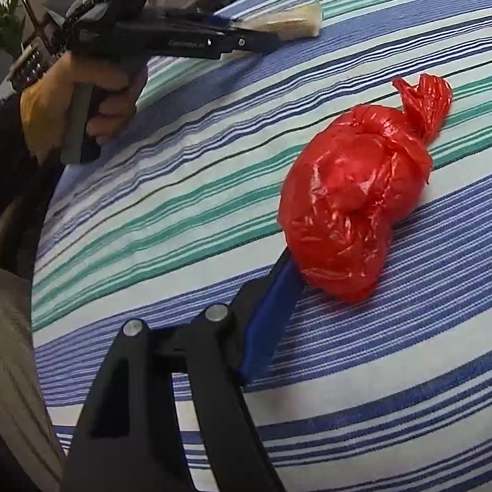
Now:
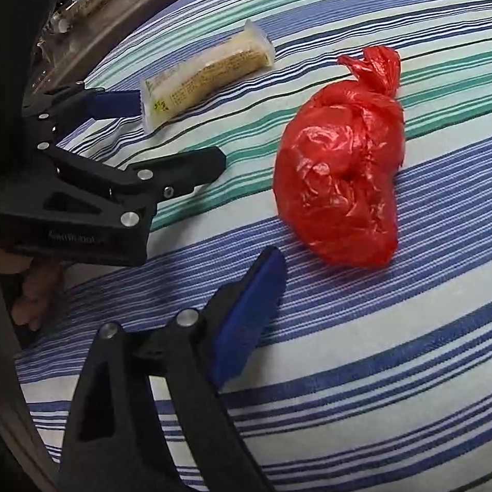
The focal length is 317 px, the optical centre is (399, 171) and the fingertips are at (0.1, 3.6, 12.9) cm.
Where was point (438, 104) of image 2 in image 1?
[456, 132]
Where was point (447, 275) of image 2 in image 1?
[467, 314]
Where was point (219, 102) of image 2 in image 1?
[235, 136]
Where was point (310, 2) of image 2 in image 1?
[324, 26]
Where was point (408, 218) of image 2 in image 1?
[428, 256]
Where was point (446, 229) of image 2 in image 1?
[467, 266]
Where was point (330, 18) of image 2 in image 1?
[344, 42]
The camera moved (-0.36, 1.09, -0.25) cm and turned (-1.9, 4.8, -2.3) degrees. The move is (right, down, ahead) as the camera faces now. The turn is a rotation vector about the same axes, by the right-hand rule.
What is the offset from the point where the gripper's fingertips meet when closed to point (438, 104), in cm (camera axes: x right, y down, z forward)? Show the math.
Match in image 1: (456, 132)
Lens distortion: small
Corrected for the turn = (456, 132) rotated by (1.9, -4.8, 2.3) degrees = (431, 124)
Shift in y = 124 - 104 = 20 px
Pixels from centre = 124 - 171 = -47 px
Depth = (focal length * move down - pixels from centre * move ahead) / shift = (317 * 1.09 - (-47) * (-0.25)) / 20 = (345.53 - 11.75) / 20 = 333.78 / 20 = 16.7 cm
Right of the camera = (x - centre x) * depth / focal length = (438 - 399) * 16.7 / 317 = 2.1 cm
Down from the camera = (y - centre y) * depth / focal length = (104 - 171) * 16.7 / 317 = -3.5 cm
From the fingertips = (right, down, depth) - fingertips = (2.1, -3.5, 16.7) - (0.1, 3.6, 12.9) = (2.0, -7.1, 3.8) cm
Between the fingers? no
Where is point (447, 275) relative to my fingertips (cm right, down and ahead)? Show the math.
Match in image 1: (467, 314)
Lens distortion: too large to triangulate
Depth ~ 10.9 cm
Right of the camera ~ 1.7 cm
Down from the camera ~ 3.8 cm
From the fingertips = (right, down, depth) - fingertips = (1.7, 3.8, 10.9) - (0.1, 3.6, 12.9) = (1.6, 0.2, -2.0) cm
Between the fingers? yes
